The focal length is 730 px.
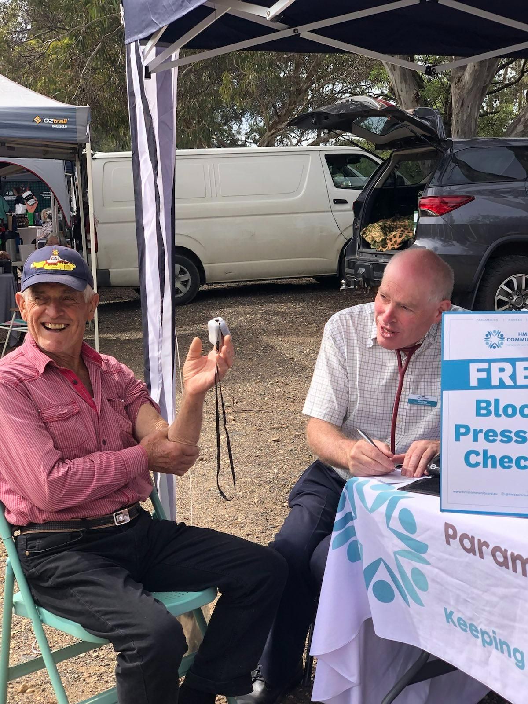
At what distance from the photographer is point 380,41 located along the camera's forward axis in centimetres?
364

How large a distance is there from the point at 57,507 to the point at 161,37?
5.65ft

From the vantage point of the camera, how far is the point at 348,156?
10.1 m

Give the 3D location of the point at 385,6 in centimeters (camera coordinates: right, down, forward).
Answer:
(47, -134, 282)

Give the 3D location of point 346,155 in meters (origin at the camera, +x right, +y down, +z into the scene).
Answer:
(1.15, -2.73, 10.09)

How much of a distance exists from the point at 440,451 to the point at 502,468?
0.13 m

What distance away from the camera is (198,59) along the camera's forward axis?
3168 millimetres

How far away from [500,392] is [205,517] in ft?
8.40

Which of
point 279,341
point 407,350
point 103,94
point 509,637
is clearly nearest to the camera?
point 509,637

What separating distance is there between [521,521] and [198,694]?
3.43 ft

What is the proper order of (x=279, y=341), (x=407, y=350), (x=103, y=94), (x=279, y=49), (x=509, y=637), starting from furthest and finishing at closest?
(x=103, y=94)
(x=279, y=341)
(x=279, y=49)
(x=407, y=350)
(x=509, y=637)

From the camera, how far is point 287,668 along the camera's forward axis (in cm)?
224

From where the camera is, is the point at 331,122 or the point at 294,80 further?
the point at 294,80

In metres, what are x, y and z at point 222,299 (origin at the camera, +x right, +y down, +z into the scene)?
(-0.58, -0.74, 10.25)

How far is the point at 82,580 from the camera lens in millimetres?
1876

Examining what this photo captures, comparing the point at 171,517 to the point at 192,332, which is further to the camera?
the point at 192,332

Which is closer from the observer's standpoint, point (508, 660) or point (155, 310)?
point (508, 660)

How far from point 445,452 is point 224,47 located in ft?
7.79

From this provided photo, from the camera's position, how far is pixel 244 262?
992 cm

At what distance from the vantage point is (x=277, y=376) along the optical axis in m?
6.59

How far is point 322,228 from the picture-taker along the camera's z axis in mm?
9922

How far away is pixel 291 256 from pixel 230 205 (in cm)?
110

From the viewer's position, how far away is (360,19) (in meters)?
3.37
